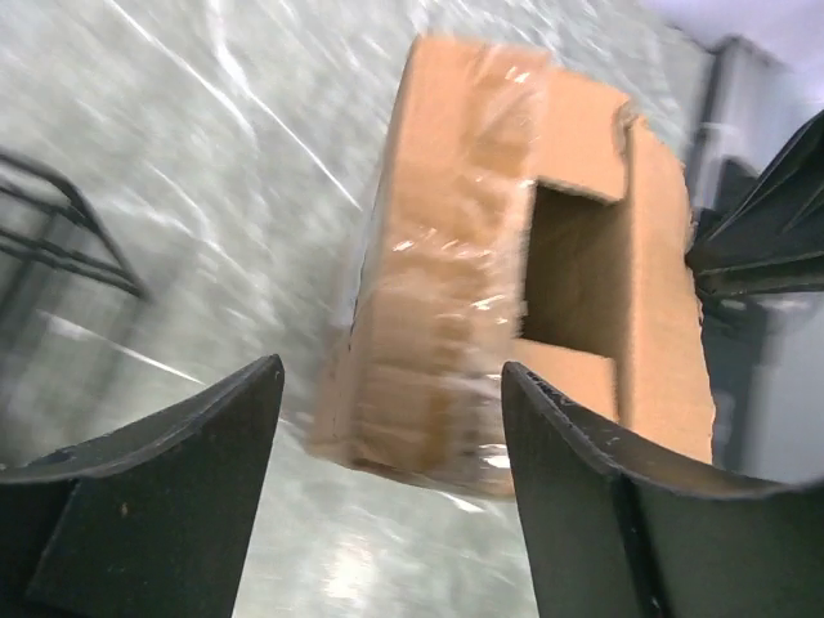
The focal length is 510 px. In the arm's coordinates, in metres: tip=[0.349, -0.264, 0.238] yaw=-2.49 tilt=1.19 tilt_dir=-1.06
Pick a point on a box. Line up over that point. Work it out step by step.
Box: at (473, 290)
Spot straight below the gripper: (381, 376)
Gap right in the picture ≈ 0.028 m
Gap up in the picture ≈ 0.030 m
Picture right, in the arm's axes = (cos(yaw), sin(yaw)) = (cos(-2.49), sin(-2.49)) = (-0.795, -0.606)
Picture up, in the arm's axes = (-sin(yaw), cos(yaw)) = (0.606, -0.795)
Move = gap right × picture right + gap up × picture up = 0.028 × (-0.795, -0.606) + 0.030 × (0.606, -0.795) = (-0.004, -0.041) m
Target = tip + move = (0.349, -0.264) + (-0.004, -0.041) = (0.345, -0.305) m
Length of the move = √((-0.004)² + (-0.041)²) = 0.041 m
Lined up already (within 0.02 m)? 0.041 ≥ 0.02, so no
